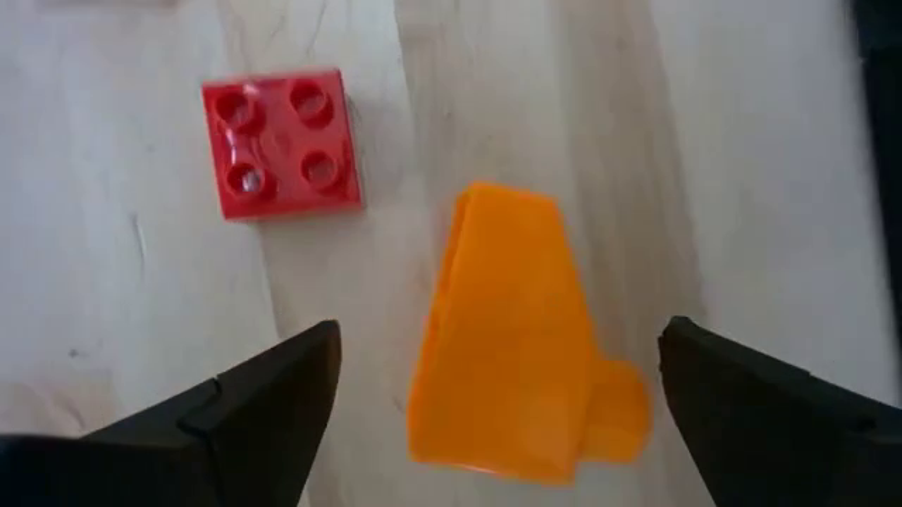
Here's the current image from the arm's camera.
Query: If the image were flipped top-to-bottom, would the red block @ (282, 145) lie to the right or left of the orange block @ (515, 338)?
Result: left
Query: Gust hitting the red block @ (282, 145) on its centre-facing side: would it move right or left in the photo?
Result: left
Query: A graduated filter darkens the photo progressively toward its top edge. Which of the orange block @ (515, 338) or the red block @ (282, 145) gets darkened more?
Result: the red block
